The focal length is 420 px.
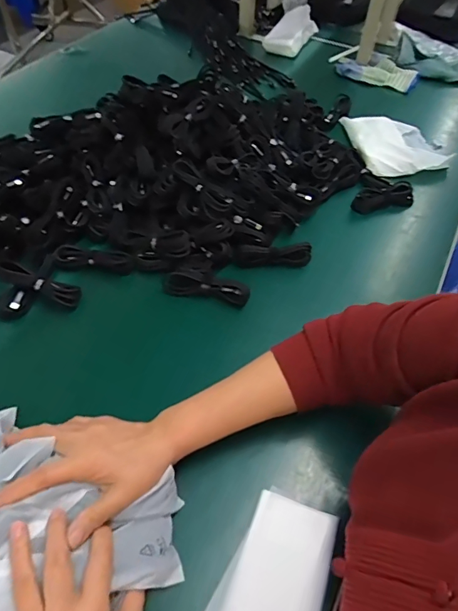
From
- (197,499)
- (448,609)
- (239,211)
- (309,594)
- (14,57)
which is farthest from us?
(14,57)

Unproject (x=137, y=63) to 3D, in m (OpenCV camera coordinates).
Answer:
(-0.243, -0.644, 1.125)

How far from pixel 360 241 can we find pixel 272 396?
1.219 ft

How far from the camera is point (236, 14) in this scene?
3.822 ft

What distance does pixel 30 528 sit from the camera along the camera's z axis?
14.39 inches

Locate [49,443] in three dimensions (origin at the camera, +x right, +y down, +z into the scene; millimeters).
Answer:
(-169, 130, 408)

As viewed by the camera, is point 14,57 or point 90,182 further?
point 14,57

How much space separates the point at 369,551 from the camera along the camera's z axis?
298 millimetres

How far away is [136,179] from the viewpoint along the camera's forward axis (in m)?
0.663

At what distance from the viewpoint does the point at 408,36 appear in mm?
1175

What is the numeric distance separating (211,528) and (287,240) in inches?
16.21

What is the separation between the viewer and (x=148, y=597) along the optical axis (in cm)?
37.9

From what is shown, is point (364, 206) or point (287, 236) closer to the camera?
point (287, 236)

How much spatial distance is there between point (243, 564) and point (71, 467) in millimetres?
182

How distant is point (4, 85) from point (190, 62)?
44.4cm

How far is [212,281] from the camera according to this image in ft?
1.918

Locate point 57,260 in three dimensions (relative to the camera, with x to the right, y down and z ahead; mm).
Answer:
(-244, -64, 610)

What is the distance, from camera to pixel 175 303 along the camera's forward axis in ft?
2.040

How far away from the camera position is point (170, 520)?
0.408 meters

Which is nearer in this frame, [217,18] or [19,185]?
[19,185]

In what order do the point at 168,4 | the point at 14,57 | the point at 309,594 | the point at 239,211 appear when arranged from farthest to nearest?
the point at 14,57 > the point at 168,4 > the point at 239,211 > the point at 309,594

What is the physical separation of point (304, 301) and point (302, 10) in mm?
970

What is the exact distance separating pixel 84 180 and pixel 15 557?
1.687 ft
